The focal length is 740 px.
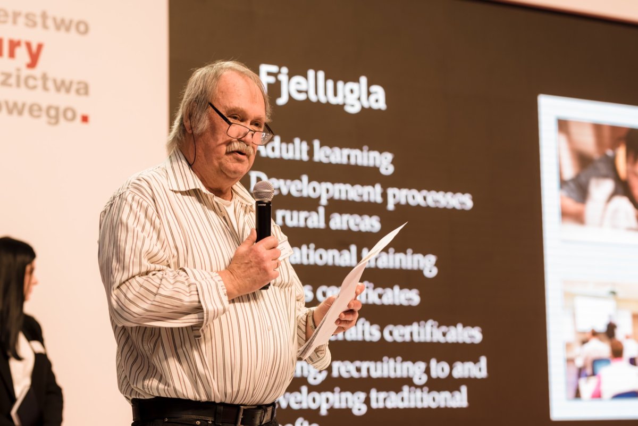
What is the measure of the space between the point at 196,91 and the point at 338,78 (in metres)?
1.98

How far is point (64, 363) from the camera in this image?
3.20 m

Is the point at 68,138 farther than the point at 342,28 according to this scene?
No

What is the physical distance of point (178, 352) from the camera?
1.79 m

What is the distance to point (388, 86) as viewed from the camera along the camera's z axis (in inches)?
162

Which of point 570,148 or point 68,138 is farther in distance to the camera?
point 570,148

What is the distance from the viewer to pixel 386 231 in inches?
156

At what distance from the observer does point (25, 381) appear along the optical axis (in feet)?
9.90

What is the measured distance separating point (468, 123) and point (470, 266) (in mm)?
829

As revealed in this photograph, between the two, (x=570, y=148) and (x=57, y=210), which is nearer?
(x=57, y=210)

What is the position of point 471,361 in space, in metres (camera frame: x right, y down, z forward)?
(0.84, 0.82, 4.08)

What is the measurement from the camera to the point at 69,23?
3.38 metres

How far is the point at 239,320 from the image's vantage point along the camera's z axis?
1871 mm

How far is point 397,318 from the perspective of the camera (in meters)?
3.94

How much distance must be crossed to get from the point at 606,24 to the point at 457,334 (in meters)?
2.35

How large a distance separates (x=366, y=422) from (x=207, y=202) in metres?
2.15

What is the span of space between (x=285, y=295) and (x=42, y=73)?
184 centimetres

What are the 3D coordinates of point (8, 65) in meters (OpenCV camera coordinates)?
(-1.35, -0.64, 3.22)

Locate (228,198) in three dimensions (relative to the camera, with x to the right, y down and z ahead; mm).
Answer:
(-257, -41, 2107)

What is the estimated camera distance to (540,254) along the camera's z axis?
4344 millimetres

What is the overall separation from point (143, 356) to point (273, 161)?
2.01 m
